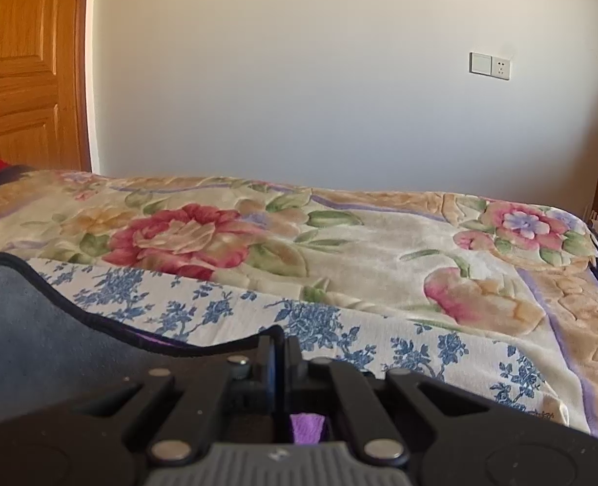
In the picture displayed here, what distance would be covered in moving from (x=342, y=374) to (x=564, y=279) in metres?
0.561

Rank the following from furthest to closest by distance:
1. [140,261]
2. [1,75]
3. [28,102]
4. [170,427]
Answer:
1. [28,102]
2. [1,75]
3. [140,261]
4. [170,427]

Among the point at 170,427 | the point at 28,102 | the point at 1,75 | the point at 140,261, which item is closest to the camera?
the point at 170,427

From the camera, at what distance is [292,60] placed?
137.6 cm

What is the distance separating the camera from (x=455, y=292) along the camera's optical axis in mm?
427

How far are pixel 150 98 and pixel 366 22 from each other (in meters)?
1.079

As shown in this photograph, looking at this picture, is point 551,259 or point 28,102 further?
point 28,102

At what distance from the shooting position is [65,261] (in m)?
0.451

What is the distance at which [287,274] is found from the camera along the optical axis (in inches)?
18.97

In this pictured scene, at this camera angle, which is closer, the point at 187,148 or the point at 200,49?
the point at 200,49

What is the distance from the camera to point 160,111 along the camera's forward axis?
63.07 inches

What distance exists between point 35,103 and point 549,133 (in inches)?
91.03

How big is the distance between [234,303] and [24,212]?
0.607m

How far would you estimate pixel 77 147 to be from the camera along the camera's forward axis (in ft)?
5.385

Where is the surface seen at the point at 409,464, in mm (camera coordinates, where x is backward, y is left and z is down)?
(-52, -20, 38)

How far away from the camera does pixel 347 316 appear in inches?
13.29

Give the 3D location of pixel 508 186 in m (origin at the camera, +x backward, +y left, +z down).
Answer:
(-1.337, -0.892, -0.248)

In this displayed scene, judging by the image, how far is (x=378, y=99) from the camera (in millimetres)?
1361

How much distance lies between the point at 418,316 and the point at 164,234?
42.5 centimetres

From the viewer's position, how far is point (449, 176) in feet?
4.593

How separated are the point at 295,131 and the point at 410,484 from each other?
1540mm

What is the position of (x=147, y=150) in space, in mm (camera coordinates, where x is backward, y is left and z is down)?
(-1705, 771, -484)
